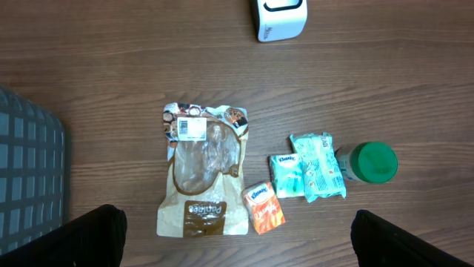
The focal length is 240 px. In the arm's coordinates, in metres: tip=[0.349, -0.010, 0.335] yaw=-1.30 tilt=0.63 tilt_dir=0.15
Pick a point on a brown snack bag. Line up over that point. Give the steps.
Brown snack bag: pixel (201, 210)
Going straight down, the gripper lands at: (220, 185)
Offset right in the picture ≈ -0.028 m
Offset up in the picture ≈ -0.042 m
Picture right, in the arm's axes = (cos(yaw), sin(yaw)) = (cos(-1.30), sin(-1.30)) = (0.267, -0.964)
Picture up, in the arm's axes = (-sin(yaw), cos(yaw)) = (0.964, 0.267)
Move = offset right × picture right + offset up × picture up = -0.028 × (0.267, -0.964) + (-0.042) × (0.964, 0.267) = (-0.048, 0.016) m
New position = tip + move = (0.349, -0.010) + (-0.048, 0.016) = (0.301, 0.006) m
Length of the move = √((-0.048)² + 0.016²) = 0.051 m
Already lined up (within 0.02 m)? 0.051 ≥ 0.02, so no
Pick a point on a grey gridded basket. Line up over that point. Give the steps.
Grey gridded basket: pixel (33, 178)
Going straight down, the gripper lands at: (220, 185)
Offset right in the picture ≈ -0.239 m
Offset up in the picture ≈ 0.008 m
Picture right, in the arm's axes = (cos(yaw), sin(yaw)) = (cos(-1.30), sin(-1.30)) = (0.267, -0.964)
Picture up, in the arm's axes = (-sin(yaw), cos(yaw)) = (0.964, 0.267)
Move = offset right × picture right + offset up × picture up = -0.239 × (0.267, -0.964) + 0.008 × (0.964, 0.267) = (-0.056, 0.233) m
New position = tip + move = (0.349, -0.010) + (-0.056, 0.233) = (0.293, 0.223) m
Length of the move = √((-0.056)² + 0.233²) = 0.240 m
Already lined up (within 0.02 m)? 0.240 ≥ 0.02, so no
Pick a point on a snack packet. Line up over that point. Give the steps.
Snack packet: pixel (261, 200)
Going straight down, the gripper lands at: (220, 185)
Offset right in the picture ≈ 0.069 m
Offset up in the picture ≈ -0.025 m
Picture right, in the arm's axes = (cos(yaw), sin(yaw)) = (cos(-1.30), sin(-1.30)) = (0.267, -0.964)
Picture up, in the arm's axes = (-sin(yaw), cos(yaw)) = (0.964, 0.267)
Move = offset right × picture right + offset up × picture up = 0.069 × (0.267, -0.964) + (-0.025) × (0.964, 0.267) = (-0.006, -0.073) m
New position = tip + move = (0.349, -0.010) + (-0.006, -0.073) = (0.343, -0.083) m
Length of the move = √((-0.006)² + (-0.073)²) = 0.073 m
Already lined up (within 0.02 m)? 0.073 ≥ 0.02, so no
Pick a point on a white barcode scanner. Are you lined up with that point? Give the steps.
White barcode scanner: pixel (280, 15)
Going straight down, the gripper lands at: (220, 185)
Offset right in the picture ≈ 0.098 m
Offset up in the picture ≈ 0.292 m
Picture right, in the arm's axes = (cos(yaw), sin(yaw)) = (cos(-1.30), sin(-1.30)) = (0.267, -0.964)
Picture up, in the arm's axes = (-sin(yaw), cos(yaw)) = (0.964, 0.267)
Move = offset right × picture right + offset up × picture up = 0.098 × (0.267, -0.964) + 0.292 × (0.964, 0.267) = (0.308, -0.017) m
New position = tip + move = (0.349, -0.010) + (0.308, -0.017) = (0.657, -0.027) m
Length of the move = √(0.308² + (-0.017)²) = 0.308 m
Lined up (within 0.02 m)? 0.308 ≥ 0.02, so no
